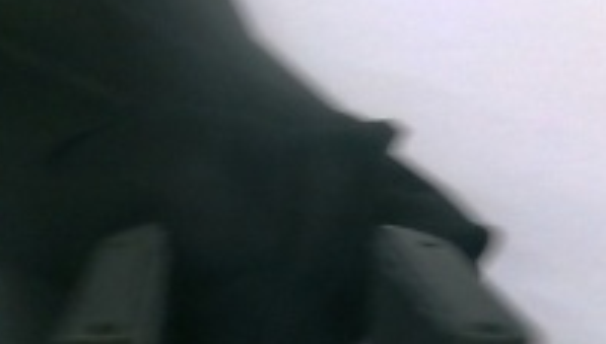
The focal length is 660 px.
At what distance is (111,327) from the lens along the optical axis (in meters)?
0.07

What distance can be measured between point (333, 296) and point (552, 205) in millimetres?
76

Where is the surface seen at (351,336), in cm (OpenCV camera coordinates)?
(0.8, 2.8, 11.1)

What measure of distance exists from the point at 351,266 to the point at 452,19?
0.12 metres

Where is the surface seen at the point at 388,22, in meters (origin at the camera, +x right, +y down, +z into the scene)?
(0.024, -0.043, 0.203)

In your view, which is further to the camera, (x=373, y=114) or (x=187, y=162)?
(x=373, y=114)

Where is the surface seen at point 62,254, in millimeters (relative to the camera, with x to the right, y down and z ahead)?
(-47, 16, 123)

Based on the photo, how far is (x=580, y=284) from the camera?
14.9 centimetres

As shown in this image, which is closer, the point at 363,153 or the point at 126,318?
the point at 126,318

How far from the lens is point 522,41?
0.20 meters

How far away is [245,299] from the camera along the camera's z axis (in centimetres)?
10.5

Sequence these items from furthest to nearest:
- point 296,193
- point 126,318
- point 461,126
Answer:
point 461,126
point 296,193
point 126,318

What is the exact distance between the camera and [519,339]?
7.2cm

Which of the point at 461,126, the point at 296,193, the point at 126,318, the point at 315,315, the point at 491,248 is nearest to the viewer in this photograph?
the point at 126,318

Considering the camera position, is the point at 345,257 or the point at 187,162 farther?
the point at 187,162

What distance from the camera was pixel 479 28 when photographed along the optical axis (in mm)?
203

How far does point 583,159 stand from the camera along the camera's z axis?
0.17 m

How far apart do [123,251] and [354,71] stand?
0.11 metres

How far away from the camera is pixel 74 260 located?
0.12m

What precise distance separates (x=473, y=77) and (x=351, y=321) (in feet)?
0.33

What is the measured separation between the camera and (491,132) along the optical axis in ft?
0.58

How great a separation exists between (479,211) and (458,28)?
66 millimetres

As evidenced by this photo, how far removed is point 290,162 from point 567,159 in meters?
0.08
